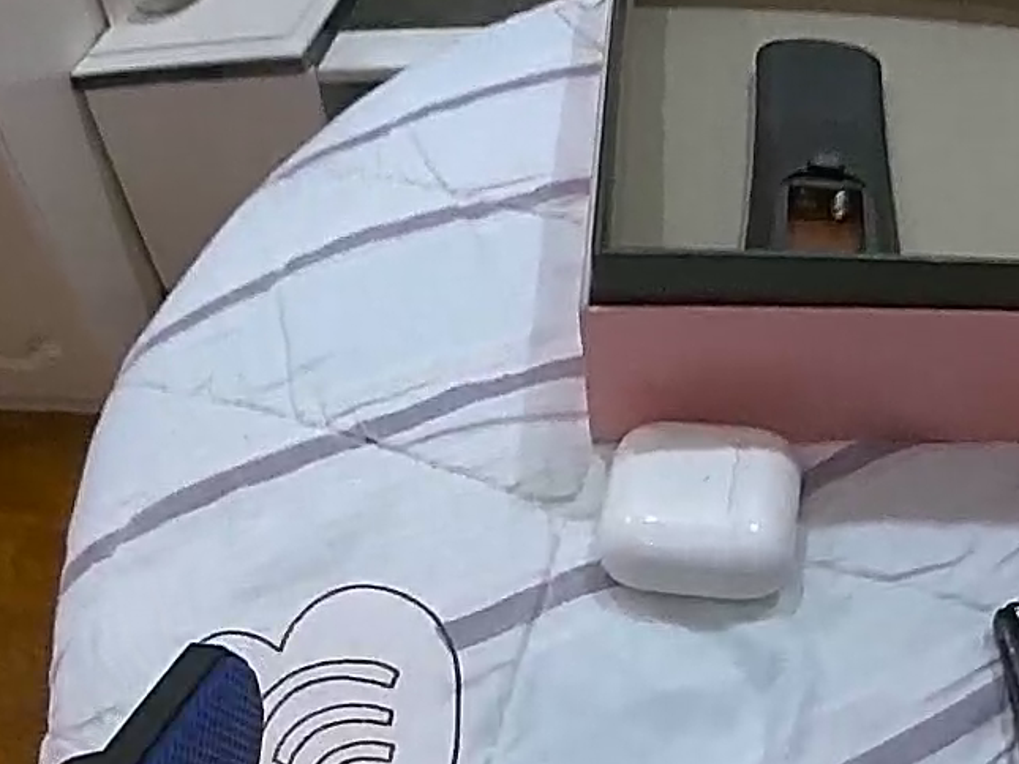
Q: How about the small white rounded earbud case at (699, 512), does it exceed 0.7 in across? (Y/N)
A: Y
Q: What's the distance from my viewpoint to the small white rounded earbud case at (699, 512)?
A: 8.1 in
